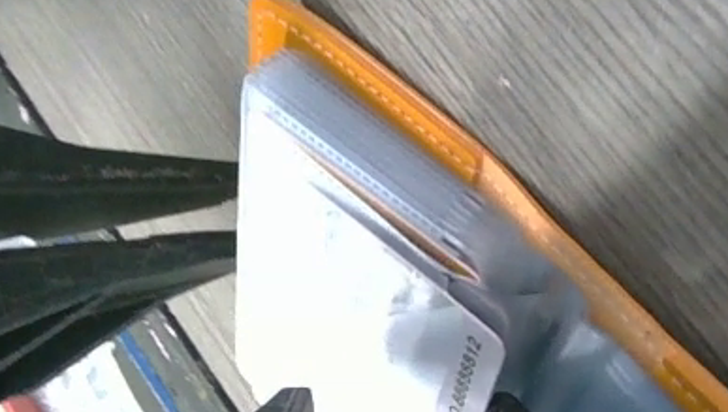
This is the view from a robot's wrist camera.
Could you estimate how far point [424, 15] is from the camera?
13.4 centimetres
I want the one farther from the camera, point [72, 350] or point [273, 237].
point [72, 350]
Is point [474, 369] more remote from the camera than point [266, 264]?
no
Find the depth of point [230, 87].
19.7 centimetres
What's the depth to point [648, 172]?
11.0 centimetres
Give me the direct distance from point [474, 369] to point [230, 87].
9.9 centimetres
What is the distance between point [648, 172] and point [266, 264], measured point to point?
7.7 centimetres
